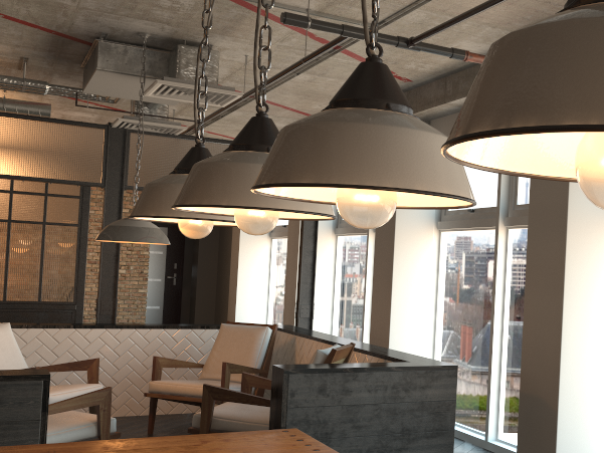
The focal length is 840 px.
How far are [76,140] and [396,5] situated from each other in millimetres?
4531

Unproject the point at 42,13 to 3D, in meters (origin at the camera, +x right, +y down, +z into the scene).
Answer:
(-1.70, -1.46, 6.54)

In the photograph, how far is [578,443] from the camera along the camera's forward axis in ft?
16.6

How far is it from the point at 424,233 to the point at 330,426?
9.96 feet

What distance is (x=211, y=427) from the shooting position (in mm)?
5817

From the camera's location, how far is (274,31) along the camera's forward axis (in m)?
6.30

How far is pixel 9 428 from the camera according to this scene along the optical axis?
15.5 ft

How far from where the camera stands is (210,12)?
2.70m

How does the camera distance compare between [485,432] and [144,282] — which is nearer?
[485,432]

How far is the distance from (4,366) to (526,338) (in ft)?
13.2

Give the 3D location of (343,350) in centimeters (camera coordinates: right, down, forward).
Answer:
(29, 85, 588)

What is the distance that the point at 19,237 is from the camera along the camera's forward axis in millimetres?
9811

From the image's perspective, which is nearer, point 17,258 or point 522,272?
point 522,272

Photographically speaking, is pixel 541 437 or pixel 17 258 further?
pixel 17 258

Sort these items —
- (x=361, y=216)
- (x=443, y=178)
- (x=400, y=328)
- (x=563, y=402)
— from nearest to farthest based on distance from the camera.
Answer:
(x=443, y=178) → (x=361, y=216) → (x=563, y=402) → (x=400, y=328)

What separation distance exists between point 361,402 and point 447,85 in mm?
3019

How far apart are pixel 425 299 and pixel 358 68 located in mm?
6594

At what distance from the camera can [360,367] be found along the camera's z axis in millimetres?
5302

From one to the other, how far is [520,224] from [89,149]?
4.48 meters

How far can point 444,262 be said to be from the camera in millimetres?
7832

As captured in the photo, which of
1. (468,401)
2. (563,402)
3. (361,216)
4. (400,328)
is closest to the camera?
(361,216)

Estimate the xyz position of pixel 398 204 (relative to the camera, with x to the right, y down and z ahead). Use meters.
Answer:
(0.18, -0.04, 1.56)

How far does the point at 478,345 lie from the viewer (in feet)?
23.3
